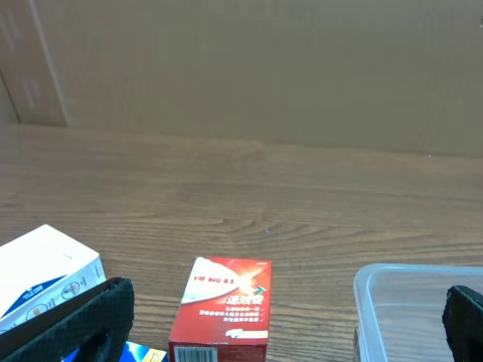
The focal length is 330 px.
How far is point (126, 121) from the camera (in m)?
0.604
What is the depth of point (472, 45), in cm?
53.0
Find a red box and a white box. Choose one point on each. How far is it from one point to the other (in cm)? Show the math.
Red box: pixel (221, 312), depth ≈ 25.5 cm
White box: pixel (26, 282), depth ≈ 25.7 cm
Difference across the image ≈ 15.7 cm
Depth difference = 25.7 - 25.5 = 0.2 cm
Straight-line distance = sqrt(difference across the image^2 + depth difference^2) = sqrt(15.7^2 + 0.2^2) = 15.7 cm
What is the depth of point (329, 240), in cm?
38.2
